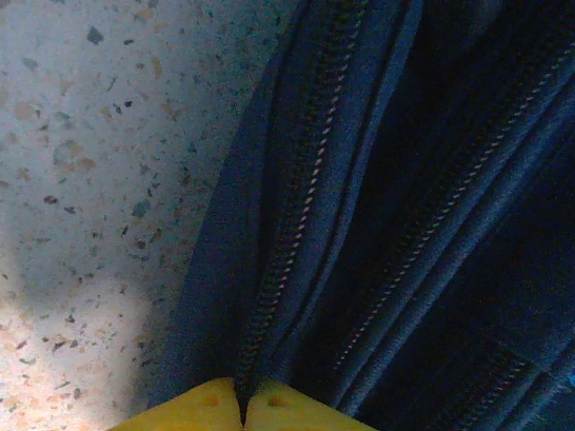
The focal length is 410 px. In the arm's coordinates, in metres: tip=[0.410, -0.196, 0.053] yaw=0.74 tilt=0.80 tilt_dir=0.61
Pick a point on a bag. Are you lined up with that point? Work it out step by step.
Bag: at (381, 268)
Spot straight below the gripper: (199, 366)
Offset right in the picture ≈ 0.031 m
Offset up in the picture ≈ 0.028 m
Picture right, in the arm's axes = (cos(yaw), sin(yaw)) = (cos(0.74), sin(0.74)) = (0.738, 0.674)
Picture up, in the arm's axes = (-sin(yaw), cos(yaw)) = (-0.674, 0.738)
Move = offset right × picture right + offset up × picture up = 0.031 × (0.738, 0.674) + 0.028 × (-0.674, 0.738) = (0.004, 0.042) m
New position = tip + move = (0.410, -0.196) + (0.004, 0.042) = (0.414, -0.154) m
Length of the move = √(0.004² + 0.042²) = 0.042 m
Lined up (within 0.02 m)? 0.042 ≥ 0.02, so no
